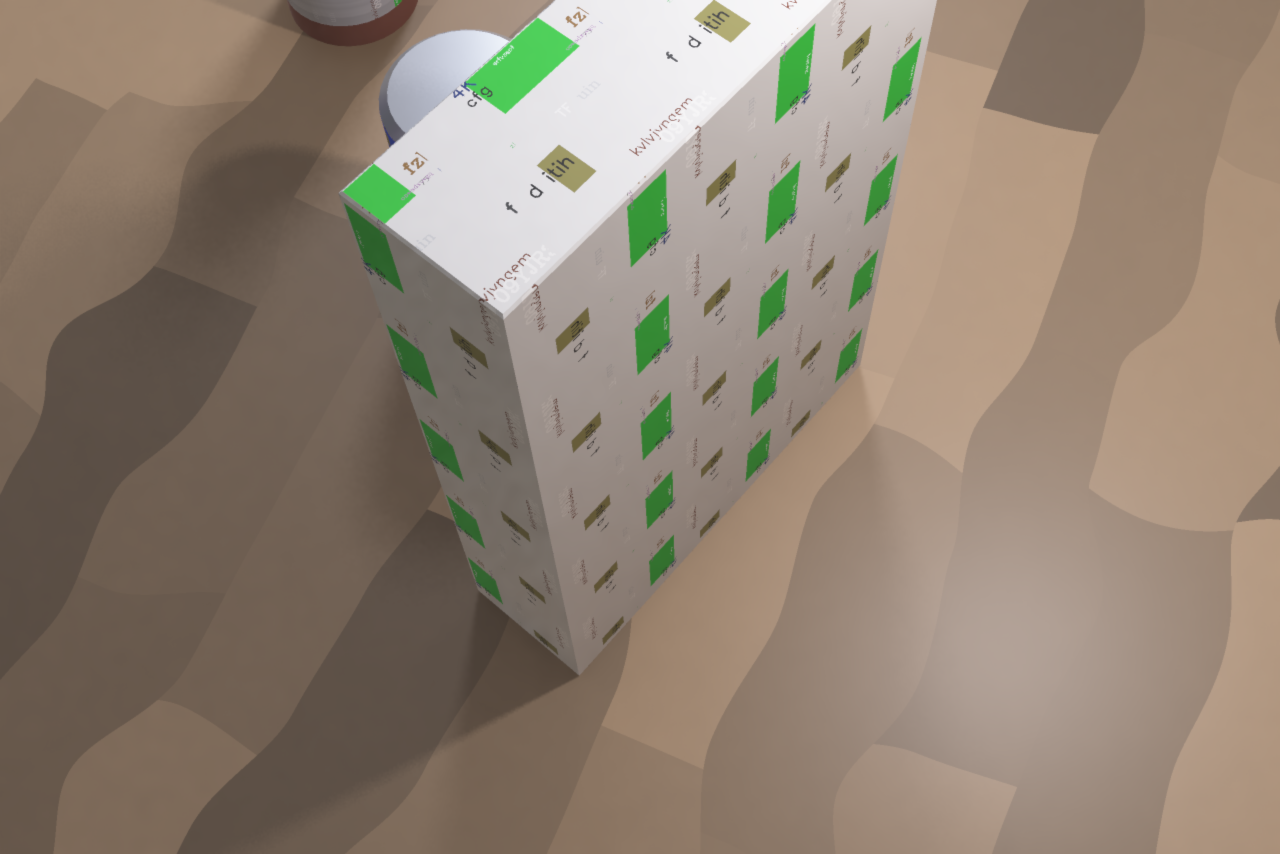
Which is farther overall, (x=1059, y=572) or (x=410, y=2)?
(x=410, y=2)

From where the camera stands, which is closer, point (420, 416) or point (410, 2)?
point (420, 416)

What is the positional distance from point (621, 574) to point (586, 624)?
0.077 feet

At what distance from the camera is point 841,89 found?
451 millimetres

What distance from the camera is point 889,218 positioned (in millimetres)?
573

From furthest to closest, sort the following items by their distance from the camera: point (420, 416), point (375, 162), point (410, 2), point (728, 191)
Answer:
1. point (410, 2)
2. point (420, 416)
3. point (728, 191)
4. point (375, 162)

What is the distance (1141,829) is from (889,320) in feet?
0.781

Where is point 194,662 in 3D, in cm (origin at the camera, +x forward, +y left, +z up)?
(62.7, 18.1, -9.6)

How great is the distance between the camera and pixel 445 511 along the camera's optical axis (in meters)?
0.653

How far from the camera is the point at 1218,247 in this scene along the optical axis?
2.297 feet

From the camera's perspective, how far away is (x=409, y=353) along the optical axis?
44.4 cm

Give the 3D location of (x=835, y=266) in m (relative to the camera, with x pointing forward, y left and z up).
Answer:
(0.556, -0.070, 0.058)

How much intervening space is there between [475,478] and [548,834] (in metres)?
0.169

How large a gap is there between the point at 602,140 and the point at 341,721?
0.316 meters

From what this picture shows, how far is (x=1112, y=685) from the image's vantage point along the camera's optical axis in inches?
24.11

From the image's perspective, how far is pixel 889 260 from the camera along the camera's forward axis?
70.2 centimetres

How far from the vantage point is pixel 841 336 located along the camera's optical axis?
622 mm
